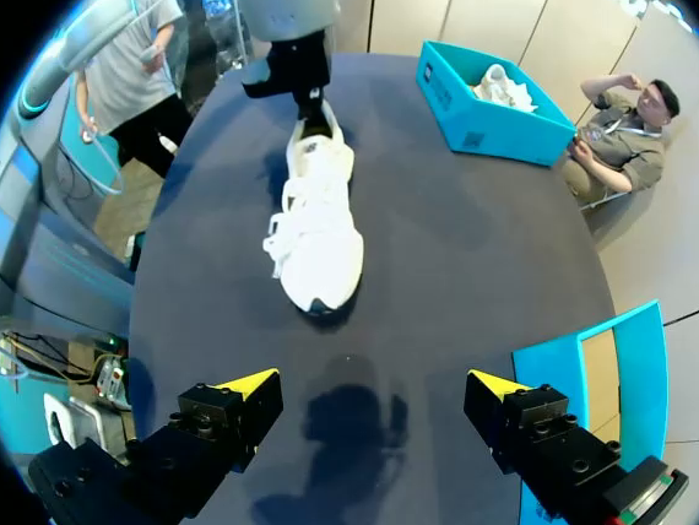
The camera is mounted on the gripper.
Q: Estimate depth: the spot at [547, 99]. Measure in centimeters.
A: The camera is 41.4 cm from the spot at [547, 99].
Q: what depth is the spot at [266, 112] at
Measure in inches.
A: Roughly 21.5 in from the viewpoint.
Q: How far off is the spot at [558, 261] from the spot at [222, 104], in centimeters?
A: About 92.0 cm, straight-line.
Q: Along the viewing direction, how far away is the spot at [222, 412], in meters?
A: 0.062 m, roughly.
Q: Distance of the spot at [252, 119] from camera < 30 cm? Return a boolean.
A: False
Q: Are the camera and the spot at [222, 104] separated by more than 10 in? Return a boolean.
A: True
